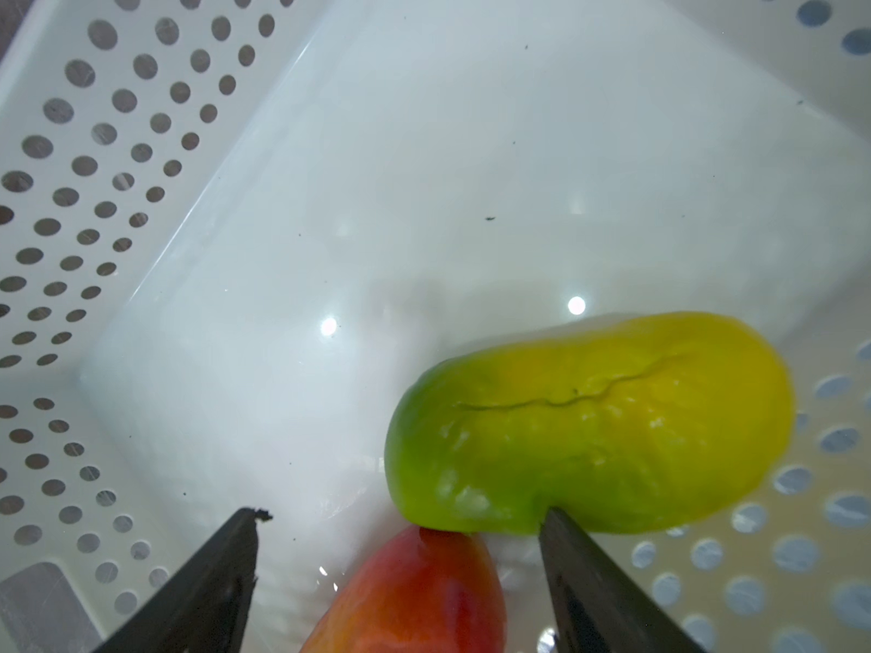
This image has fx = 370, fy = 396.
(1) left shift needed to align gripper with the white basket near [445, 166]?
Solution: Nope.
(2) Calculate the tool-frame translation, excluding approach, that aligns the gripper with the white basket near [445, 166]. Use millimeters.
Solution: 18 right, 72 up
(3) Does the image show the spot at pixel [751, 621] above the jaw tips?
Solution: Nope.
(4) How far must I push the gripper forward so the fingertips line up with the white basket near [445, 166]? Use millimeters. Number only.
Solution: 110
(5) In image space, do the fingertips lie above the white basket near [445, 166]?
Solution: Nope.
